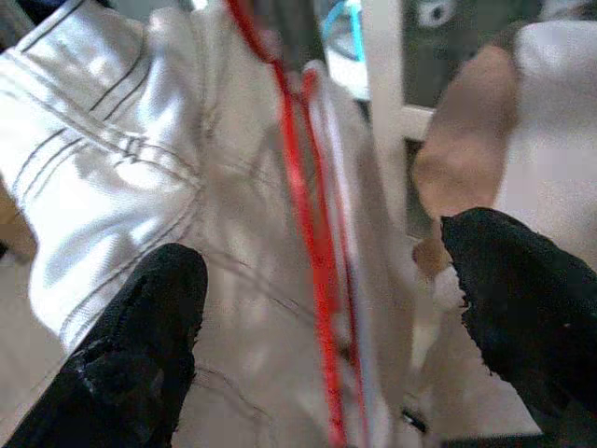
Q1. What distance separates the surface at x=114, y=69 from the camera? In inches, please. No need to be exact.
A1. It's roughly 6 inches from the lens.

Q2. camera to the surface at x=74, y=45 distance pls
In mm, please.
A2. The surface at x=74, y=45 sits about 137 millimetres away.

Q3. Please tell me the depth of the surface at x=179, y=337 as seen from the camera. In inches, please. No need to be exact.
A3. I'd estimate 3 inches.

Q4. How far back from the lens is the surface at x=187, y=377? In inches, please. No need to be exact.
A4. It's about 3 inches away.

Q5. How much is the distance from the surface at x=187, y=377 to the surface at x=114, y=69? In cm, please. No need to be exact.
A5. I'd say 12 centimetres.

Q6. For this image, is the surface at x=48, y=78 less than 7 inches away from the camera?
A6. Yes

